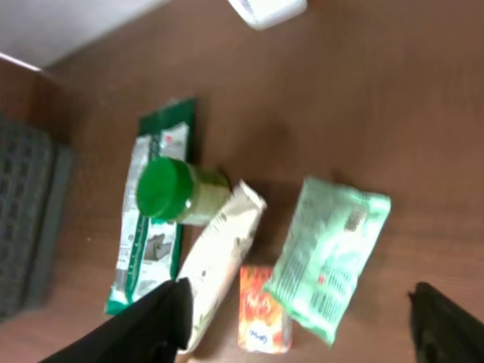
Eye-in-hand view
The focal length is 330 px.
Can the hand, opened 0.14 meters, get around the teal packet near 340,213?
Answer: yes
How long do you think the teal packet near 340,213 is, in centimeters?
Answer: 12
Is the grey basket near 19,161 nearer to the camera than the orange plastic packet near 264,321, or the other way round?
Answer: orange plastic packet
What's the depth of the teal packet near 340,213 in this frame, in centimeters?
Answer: 29
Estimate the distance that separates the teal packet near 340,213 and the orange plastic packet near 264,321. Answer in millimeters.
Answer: 124
